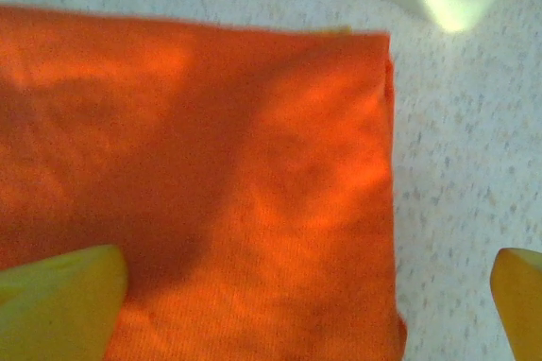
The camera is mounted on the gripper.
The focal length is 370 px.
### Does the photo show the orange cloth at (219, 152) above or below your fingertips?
Above.

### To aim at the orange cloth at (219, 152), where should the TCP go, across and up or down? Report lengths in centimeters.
left 3.1 and up 0.9

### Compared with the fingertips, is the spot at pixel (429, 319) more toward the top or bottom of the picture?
Bottom.

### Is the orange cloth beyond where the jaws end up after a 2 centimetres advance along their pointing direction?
Yes.

